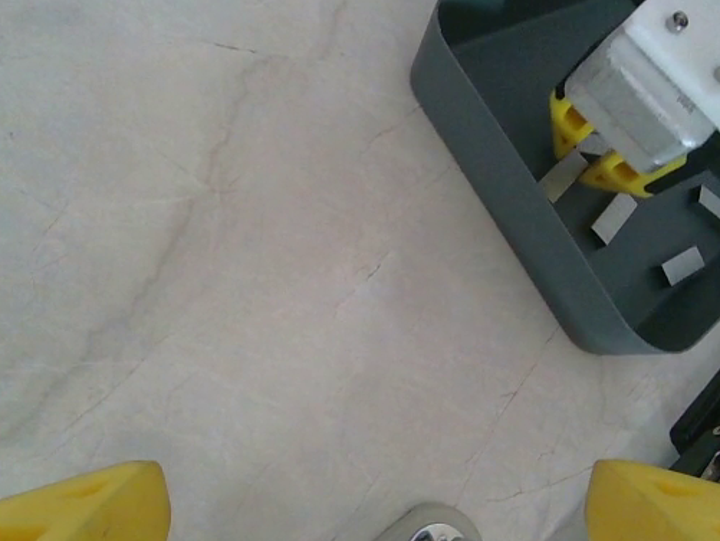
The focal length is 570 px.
Operator: Where along the depth axis is the surface at (69, 130), counting from the camera?
Robot: The surface at (69, 130) sits about 20.8 cm away.
Operator: The surface at (604, 246) is further than the surface at (492, 452) by how much?
Robot: It's 5.2 cm deeper.
Operator: Of the two, the surface at (358, 203) and the surface at (210, 377), which is closest to the camera?
Robot: The surface at (210, 377) is closer to the camera.
